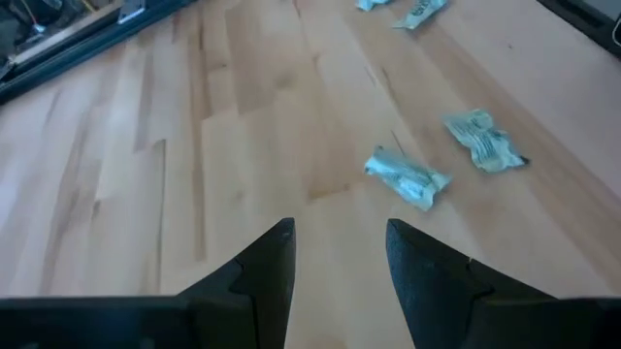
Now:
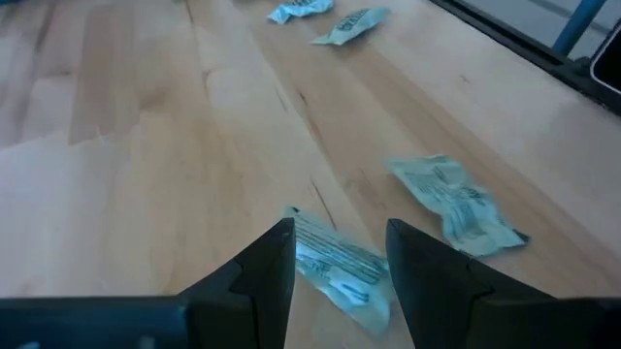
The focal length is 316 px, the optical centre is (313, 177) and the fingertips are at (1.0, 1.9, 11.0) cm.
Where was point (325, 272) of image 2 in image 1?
[398, 180]
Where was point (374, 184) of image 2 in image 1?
[430, 130]
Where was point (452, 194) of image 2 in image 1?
[480, 135]
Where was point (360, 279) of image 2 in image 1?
[418, 183]
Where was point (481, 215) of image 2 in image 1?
[498, 147]
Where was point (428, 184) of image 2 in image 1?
[465, 130]
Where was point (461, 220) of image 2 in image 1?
[484, 150]
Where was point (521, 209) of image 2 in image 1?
[529, 143]
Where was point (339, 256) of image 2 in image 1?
[406, 171]
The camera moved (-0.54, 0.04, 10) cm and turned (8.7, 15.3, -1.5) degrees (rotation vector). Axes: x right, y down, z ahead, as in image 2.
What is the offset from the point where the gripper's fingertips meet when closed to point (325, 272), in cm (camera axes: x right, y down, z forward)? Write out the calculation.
Same point in image 1: (398, 180)
Lens distortion: small
Without the rotation = (398, 180) rotated by (-8.7, -15.3, 1.5) degrees = (311, 229)
Shift in y = 229 − 272 = -43 px
Pixels from centre = 229 − 177 = 52 px
Depth = (focal length × move down − pixels from centre × move ahead) ÷ shift = (316 × 0.04 − 52 × 10) ÷ (-43) = (12.64 − 520) ÷ (-43) = -507.36 ÷ (-43) = 11.8 cm
Right of the camera = (x − centre x) × depth ÷ focal length = (325 − 313) × 11.8 ÷ 316 = 0.4 cm
Down from the camera = (y − centre y) × depth ÷ focal length = (272 − 177) × 11.8 ÷ 316 = 3.5 cm
From the fingertips = (right, down, depth) − fingertips = (0.4, 3.5, 11.8) − (1.0, 1.9, 11.0) = (-0.6, 1.6, 0.8) cm
Between the fingers? no
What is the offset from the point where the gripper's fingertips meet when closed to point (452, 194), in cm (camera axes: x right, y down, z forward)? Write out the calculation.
Same point in image 1: (480, 135)
Lens distortion: small
Without the rotation = (480, 135) rotated by (-8.7, -15.3, 1.5) degrees = (383, 188)
Shift in x = 383 − 452 = -69 px
Pixels from centre = 383 − 313 = 70 px
Depth = (focal length × move right − pixels from centre × move ahead) ÷ shift = (316 × (-0.54) − 70 × 10) ÷ (-69) = (-170.64 − 700) ÷ (-69) = -870.64 ÷ (-69) = 12.6 cm
Right of the camera = (x − centre x) × depth ÷ focal length = (452 − 313) × 12.6 ÷ 316 = 5.5 cm
Down from the camera = (y − centre y) × depth ÷ focal length = (194 − 177) × 12.6 ÷ 316 = 0.7 cm
From the fingertips = (right, down, depth) − fingertips = (5.5, 0.7, 12.6) − (1.0, 1.9, 11.0) = (4.5, -1.2, 1.6) cm
Between the fingers? no
